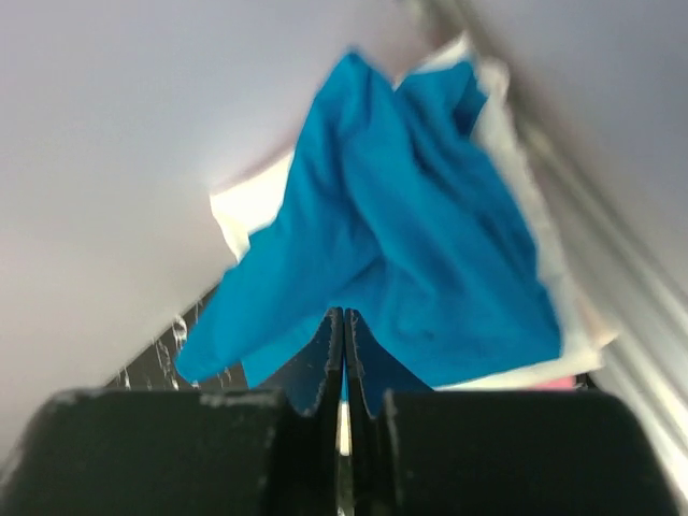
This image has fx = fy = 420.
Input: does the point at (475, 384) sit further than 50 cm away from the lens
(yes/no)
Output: No.
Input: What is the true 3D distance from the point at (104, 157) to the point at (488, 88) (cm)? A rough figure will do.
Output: About 25 cm.
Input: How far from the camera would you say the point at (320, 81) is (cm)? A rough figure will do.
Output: About 30 cm from the camera.
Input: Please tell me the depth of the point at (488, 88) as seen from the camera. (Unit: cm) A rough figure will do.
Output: That's 25 cm.
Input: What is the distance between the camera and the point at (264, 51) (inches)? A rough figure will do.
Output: About 10 in.
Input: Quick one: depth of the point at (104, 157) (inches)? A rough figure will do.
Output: Around 11 in.
